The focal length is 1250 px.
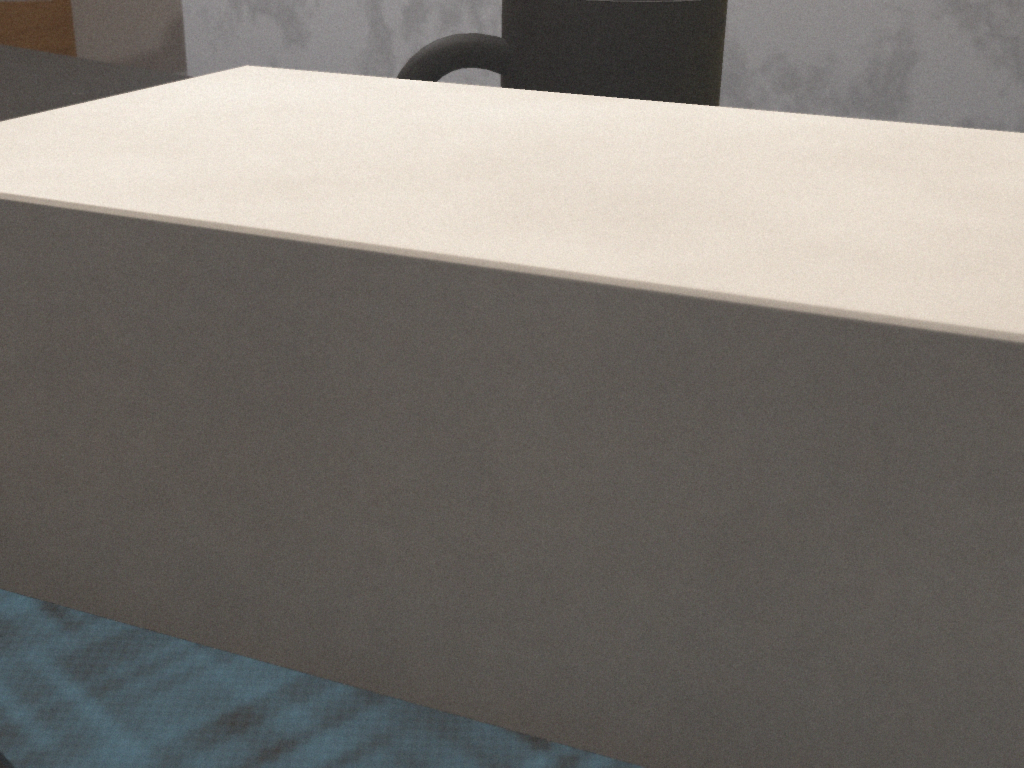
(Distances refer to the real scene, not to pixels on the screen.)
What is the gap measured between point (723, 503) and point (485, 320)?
0.136ft

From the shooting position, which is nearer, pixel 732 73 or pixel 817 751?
pixel 817 751

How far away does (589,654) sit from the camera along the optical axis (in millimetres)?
188

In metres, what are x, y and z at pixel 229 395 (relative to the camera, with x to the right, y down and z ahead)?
(-0.045, 0.002, 0.197)

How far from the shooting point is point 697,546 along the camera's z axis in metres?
0.175

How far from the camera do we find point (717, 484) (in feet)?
0.558

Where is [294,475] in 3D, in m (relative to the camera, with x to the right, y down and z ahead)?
(-0.034, 0.014, 0.198)

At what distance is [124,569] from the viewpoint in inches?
8.67

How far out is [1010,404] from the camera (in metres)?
0.151

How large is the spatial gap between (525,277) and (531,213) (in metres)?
0.029

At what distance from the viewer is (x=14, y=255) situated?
0.670ft

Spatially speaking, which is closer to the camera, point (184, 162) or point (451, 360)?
point (451, 360)

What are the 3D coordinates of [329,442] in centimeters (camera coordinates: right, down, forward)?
(-2.8, 0.9, 19.3)

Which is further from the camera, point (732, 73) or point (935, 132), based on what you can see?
point (732, 73)

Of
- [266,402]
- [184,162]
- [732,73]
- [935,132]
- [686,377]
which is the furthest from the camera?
[732,73]

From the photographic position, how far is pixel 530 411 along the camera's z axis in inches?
6.98

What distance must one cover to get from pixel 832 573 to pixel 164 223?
11.1 centimetres

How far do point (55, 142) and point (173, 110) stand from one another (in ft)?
0.125

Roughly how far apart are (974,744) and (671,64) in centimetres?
22.1

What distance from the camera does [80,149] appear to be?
0.763 feet

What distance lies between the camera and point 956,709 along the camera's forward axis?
0.168m

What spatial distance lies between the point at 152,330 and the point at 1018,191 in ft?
0.486

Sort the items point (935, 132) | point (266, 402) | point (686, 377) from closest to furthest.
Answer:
point (686, 377) → point (266, 402) → point (935, 132)
